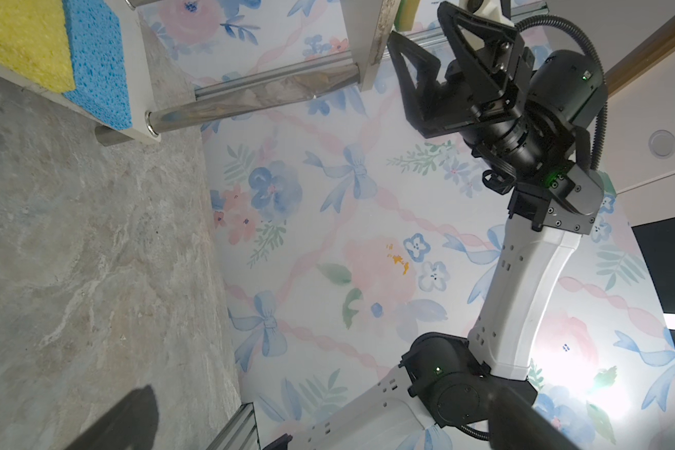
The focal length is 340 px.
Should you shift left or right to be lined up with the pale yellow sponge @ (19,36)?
Left.

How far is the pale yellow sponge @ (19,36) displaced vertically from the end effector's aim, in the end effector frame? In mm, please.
81 mm up.

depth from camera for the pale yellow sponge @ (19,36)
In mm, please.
About 228 mm.

